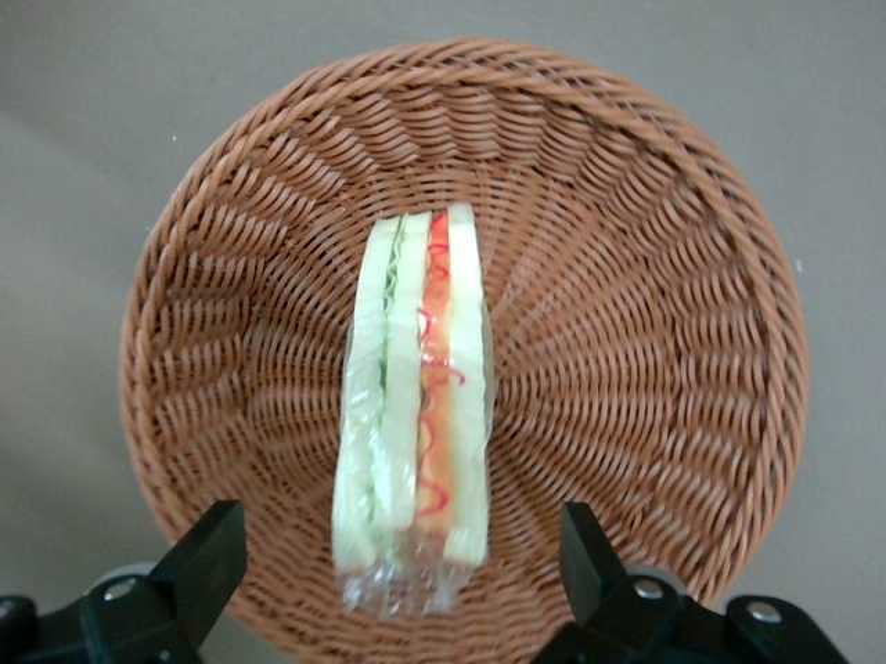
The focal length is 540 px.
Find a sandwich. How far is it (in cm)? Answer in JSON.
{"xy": [417, 388], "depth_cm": 18.1}
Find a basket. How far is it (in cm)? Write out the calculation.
Pixel: (651, 249)
Opposite edges: (121, 351), (806, 351)
Span in the image = 806 - 121 = 685 px
True span: about 28.7 cm
Depth = focal length * true span / span in the image = 540 * 28.7 / 685 = 22.6 cm
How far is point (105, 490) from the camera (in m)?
0.301
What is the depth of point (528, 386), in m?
0.269
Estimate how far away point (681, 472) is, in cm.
26.0
